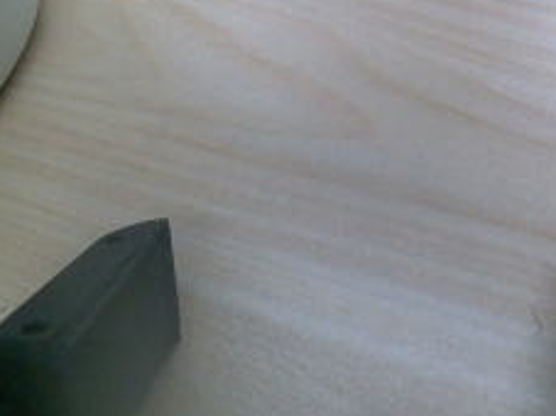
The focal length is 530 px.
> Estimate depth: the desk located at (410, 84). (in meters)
0.147 m
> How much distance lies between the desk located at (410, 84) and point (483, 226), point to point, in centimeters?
4.7 cm
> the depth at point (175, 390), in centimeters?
11.9 cm
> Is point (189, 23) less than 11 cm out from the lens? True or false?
false
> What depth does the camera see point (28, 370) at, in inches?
2.5 in
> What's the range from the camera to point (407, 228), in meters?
0.127 m
